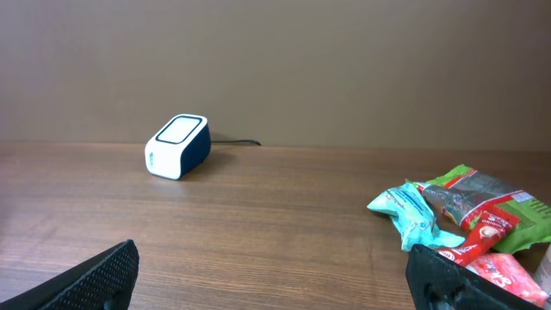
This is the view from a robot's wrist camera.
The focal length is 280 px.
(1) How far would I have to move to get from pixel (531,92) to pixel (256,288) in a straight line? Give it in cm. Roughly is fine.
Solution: 61 centimetres
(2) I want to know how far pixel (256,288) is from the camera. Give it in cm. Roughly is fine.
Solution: 30 centimetres
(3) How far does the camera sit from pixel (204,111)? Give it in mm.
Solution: 626 millimetres
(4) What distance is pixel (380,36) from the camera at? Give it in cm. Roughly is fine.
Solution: 51 centimetres
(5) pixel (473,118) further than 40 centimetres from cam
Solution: yes
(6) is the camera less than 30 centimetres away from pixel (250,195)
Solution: no
